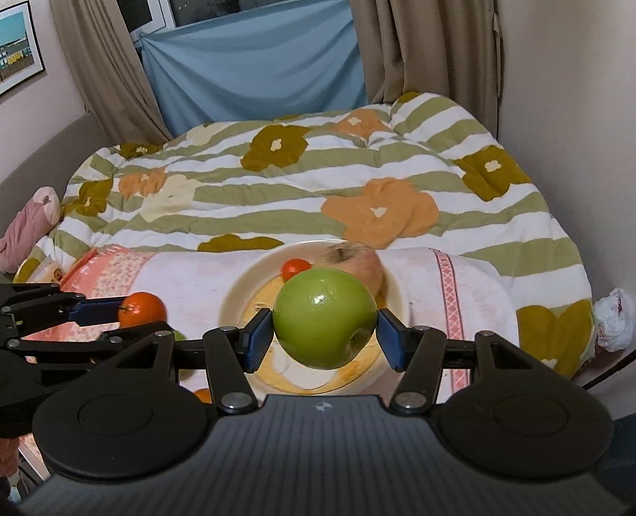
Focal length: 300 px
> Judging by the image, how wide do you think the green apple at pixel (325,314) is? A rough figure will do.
4 centimeters
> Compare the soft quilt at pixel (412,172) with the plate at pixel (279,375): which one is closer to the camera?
the plate
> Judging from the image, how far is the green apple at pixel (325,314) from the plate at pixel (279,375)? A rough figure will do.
19 centimeters
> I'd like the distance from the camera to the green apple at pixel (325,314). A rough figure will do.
11 centimeters
